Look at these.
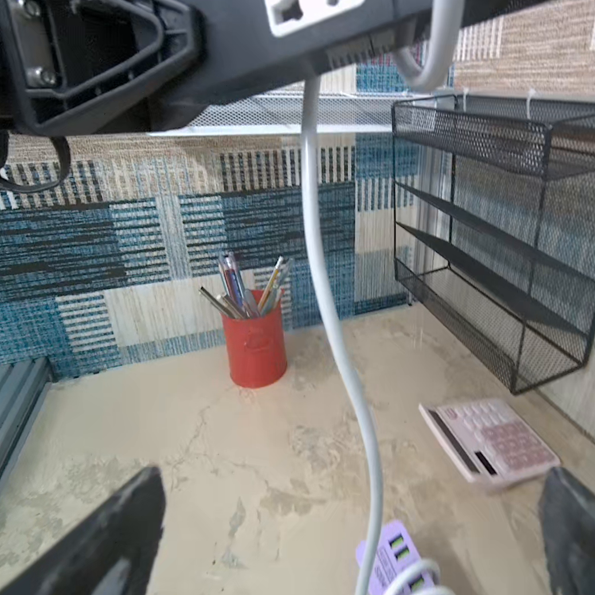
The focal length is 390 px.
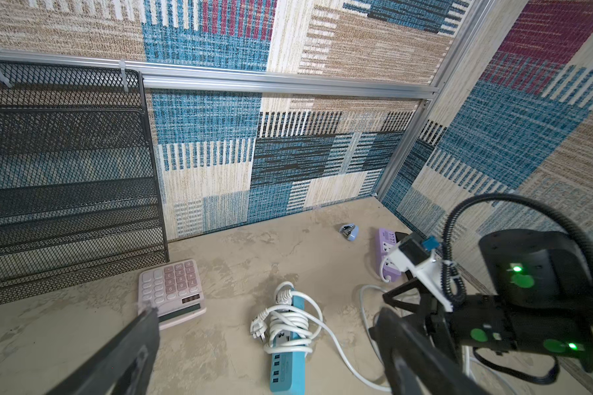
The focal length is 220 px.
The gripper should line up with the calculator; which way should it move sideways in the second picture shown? left
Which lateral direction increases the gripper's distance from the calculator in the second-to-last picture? left
